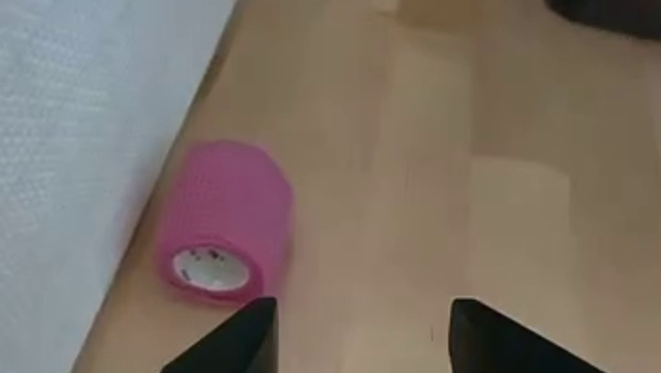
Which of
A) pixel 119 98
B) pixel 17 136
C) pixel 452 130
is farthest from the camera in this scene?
pixel 452 130

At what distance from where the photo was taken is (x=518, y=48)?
40.1 cm

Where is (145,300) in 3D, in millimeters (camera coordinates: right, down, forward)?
(-85, 52, 273)

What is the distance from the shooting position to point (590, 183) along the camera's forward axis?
0.32 m

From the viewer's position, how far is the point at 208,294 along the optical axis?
10.18 inches

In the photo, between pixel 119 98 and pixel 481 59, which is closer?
pixel 119 98

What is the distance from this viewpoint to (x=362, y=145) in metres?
0.34

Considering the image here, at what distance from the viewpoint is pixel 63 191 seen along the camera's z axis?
0.710 ft

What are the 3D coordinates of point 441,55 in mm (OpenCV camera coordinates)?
(70, -82, 394)

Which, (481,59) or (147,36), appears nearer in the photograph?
(147,36)

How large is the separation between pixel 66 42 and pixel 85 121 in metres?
0.03

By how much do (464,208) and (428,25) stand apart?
0.16 metres

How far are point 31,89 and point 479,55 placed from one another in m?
0.29

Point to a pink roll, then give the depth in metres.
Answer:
[228,223], 0.237 metres

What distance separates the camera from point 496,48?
40.0cm

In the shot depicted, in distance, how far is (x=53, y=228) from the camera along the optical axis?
0.21 metres

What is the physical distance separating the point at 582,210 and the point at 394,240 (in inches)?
3.81

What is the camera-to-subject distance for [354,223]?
30.2cm
